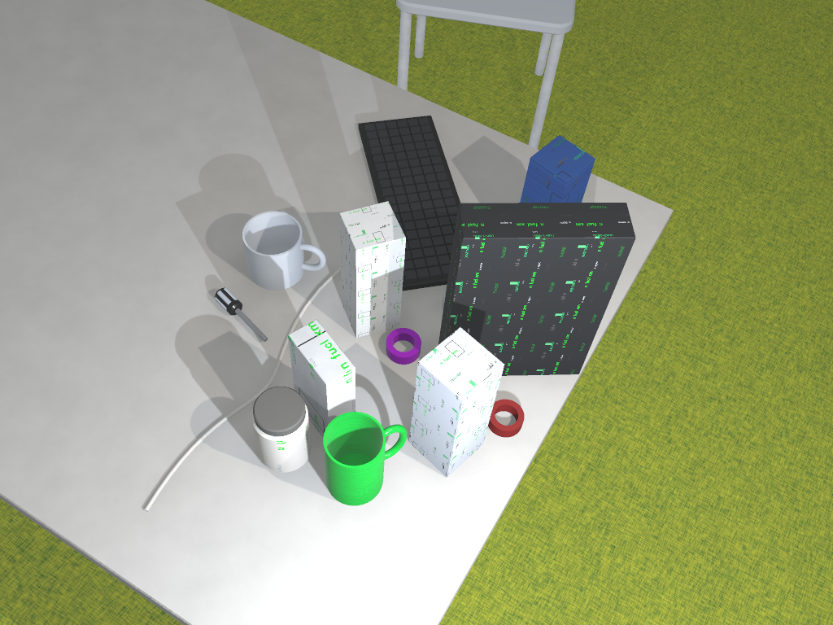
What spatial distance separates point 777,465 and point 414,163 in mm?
1129

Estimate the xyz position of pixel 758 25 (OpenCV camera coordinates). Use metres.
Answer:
(1.149, -0.964, 2.859)

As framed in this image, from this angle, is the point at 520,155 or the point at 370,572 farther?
the point at 520,155

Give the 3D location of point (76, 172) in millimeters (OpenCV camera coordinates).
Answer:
(-553, -227, 1384)

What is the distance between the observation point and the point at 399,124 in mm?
1468

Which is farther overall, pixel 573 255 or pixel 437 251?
pixel 437 251

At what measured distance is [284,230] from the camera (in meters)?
1.28

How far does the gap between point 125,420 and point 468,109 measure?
168.0 centimetres

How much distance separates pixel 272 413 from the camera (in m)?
1.02

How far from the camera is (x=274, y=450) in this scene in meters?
1.05

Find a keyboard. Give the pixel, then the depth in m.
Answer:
[415, 193], 1.382 m

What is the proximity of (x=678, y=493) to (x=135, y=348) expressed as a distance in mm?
1227

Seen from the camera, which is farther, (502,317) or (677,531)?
(677,531)

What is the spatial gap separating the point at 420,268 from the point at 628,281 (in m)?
0.32

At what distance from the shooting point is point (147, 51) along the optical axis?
1.56 meters

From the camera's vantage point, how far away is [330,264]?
51.43 inches

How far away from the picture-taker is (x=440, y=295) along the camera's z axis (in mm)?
1285

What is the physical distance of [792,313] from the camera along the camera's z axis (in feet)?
7.12
